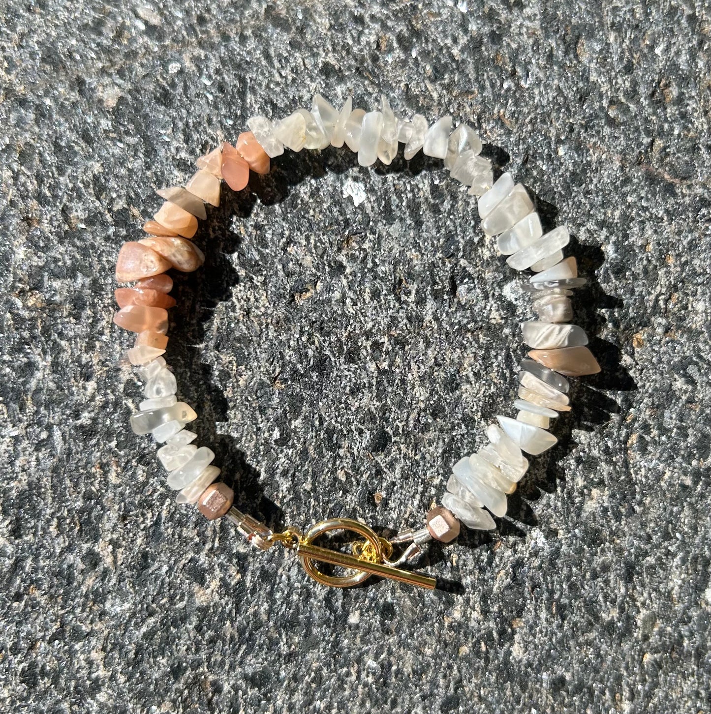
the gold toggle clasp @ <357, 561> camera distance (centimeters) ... 11.2
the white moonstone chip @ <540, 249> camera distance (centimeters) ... 11.4
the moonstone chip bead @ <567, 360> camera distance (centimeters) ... 11.3
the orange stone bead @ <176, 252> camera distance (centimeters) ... 11.5
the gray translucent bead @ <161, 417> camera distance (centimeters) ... 11.4
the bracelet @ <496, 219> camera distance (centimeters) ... 11.6
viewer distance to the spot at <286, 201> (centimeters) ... 11.9
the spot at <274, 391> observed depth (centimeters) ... 11.8
